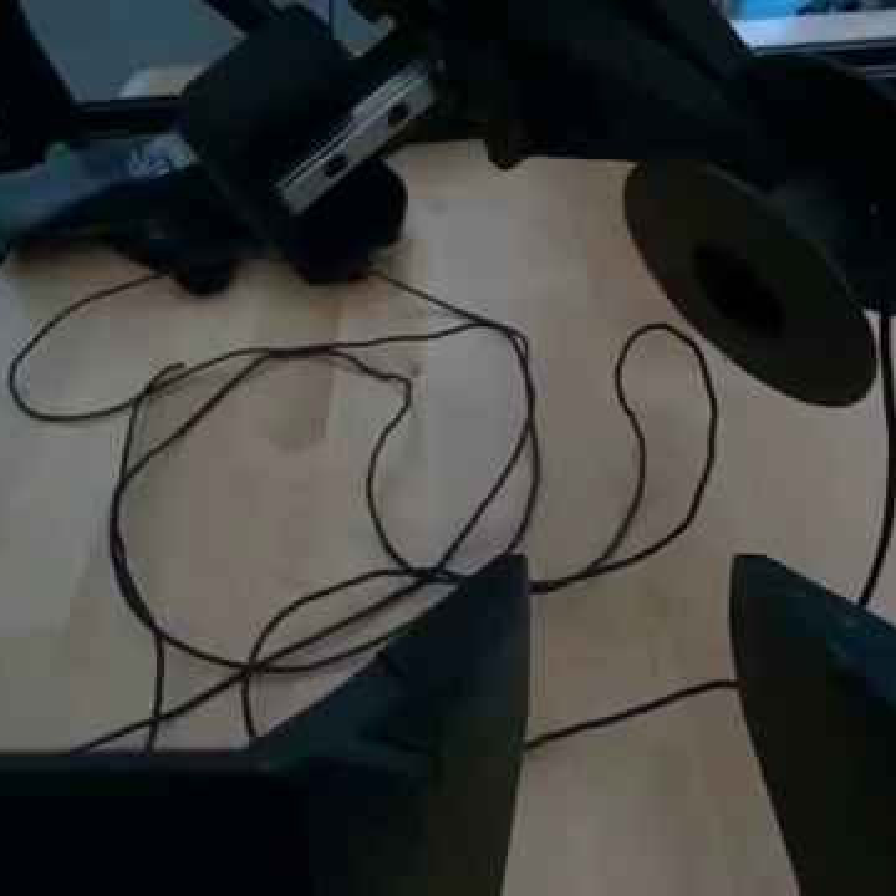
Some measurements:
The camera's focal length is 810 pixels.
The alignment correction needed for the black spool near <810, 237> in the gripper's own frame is 0.04 meters right and 0.04 meters up.
